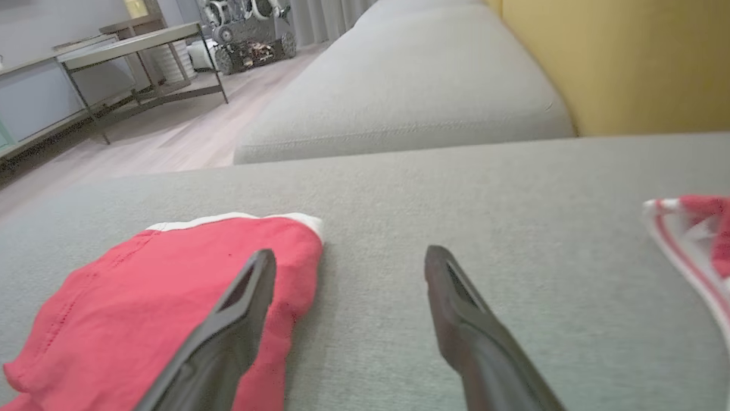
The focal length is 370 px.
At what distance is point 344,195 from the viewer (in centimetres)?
32.9

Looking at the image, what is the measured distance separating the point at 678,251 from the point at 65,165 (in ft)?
7.975

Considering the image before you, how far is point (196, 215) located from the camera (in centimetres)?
34.5

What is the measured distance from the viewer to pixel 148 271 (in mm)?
211

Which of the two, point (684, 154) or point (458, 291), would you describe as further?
point (684, 154)

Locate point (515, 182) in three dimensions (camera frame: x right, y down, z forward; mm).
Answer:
(118, -18, 302)

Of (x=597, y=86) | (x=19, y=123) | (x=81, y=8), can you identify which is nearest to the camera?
(x=597, y=86)

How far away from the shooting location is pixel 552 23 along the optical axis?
27.96 inches

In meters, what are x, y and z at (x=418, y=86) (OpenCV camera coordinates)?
(0.086, -0.194, 0.630)

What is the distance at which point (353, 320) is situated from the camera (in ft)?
0.676

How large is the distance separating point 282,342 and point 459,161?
0.243 metres

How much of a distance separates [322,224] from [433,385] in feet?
0.507

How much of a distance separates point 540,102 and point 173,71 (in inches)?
125.87

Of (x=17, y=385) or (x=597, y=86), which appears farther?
(x=597, y=86)

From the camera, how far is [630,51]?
45.3 centimetres

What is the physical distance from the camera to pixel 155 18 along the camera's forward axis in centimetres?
277.2

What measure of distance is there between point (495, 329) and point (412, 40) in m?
0.946

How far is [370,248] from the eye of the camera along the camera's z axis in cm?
25.5

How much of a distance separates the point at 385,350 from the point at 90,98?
281.8 cm

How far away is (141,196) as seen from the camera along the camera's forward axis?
0.429 m

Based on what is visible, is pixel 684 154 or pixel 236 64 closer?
pixel 684 154

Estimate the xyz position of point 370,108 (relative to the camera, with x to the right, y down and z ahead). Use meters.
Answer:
(0.008, -0.154, 0.610)

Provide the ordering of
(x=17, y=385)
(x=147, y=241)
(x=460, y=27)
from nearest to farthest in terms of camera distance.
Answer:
(x=17, y=385), (x=147, y=241), (x=460, y=27)
